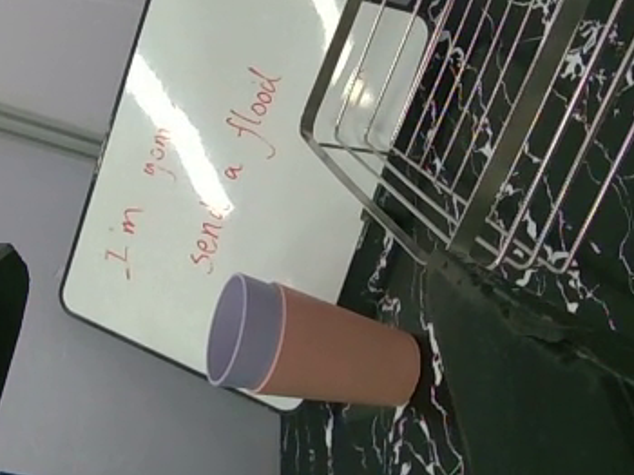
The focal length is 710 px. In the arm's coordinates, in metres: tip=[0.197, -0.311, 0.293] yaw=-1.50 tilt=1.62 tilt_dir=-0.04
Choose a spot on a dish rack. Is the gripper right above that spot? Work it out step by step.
Dish rack: pixel (495, 173)
Going straight down, the gripper lands: right of the image
Gap right in the image ≈ -0.072 m
Gap up in the image ≈ 0.171 m
Image right, in the arm's axes = (cos(yaw), sin(yaw)) = (cos(-1.50), sin(-1.50)) = (0.071, -0.997)
Image up, in the arm's axes = (-sin(yaw), cos(yaw)) = (0.997, 0.071)
Move = gap right × image right + gap up × image up = -0.072 × (0.071, -0.997) + 0.171 × (0.997, 0.071) = (0.165, 0.084) m
Target = tip + move = (0.197, -0.311) + (0.165, 0.084) = (0.362, -0.227) m
Length of the move = √(0.165² + 0.084²) = 0.185 m
Lined up (within 0.02 m)? 0.185 ≥ 0.02, so no
